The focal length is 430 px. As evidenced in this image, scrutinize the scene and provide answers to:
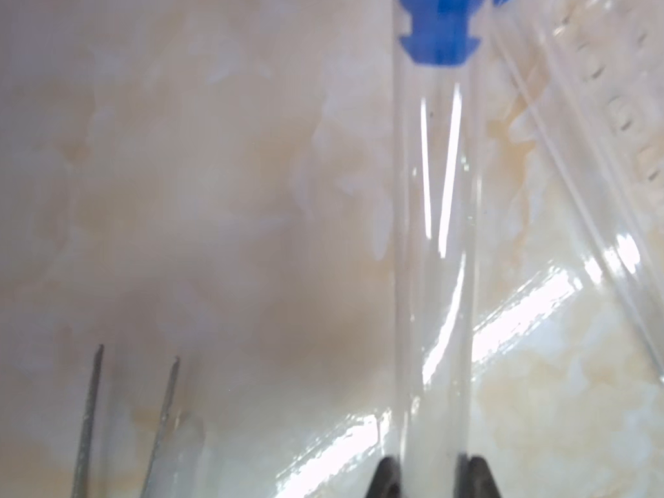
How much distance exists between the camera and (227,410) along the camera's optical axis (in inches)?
5.61

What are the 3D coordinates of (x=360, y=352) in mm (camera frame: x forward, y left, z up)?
(139, -10, -30)

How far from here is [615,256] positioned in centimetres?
13.1

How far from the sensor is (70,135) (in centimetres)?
13.5

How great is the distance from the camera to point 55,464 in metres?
0.146

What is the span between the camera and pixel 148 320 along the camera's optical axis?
14.0cm

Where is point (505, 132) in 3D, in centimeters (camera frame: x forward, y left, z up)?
(12.8, -5.5, 3.5)

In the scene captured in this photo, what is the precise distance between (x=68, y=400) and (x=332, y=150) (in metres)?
0.099

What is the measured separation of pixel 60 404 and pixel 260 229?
2.80 inches

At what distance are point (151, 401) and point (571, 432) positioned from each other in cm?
13.5

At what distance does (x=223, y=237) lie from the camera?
0.137 meters

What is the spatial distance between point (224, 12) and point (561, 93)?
0.103 meters

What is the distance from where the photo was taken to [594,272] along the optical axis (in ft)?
0.433

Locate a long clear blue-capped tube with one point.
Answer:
[433, 184]

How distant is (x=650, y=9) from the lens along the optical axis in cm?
12.1
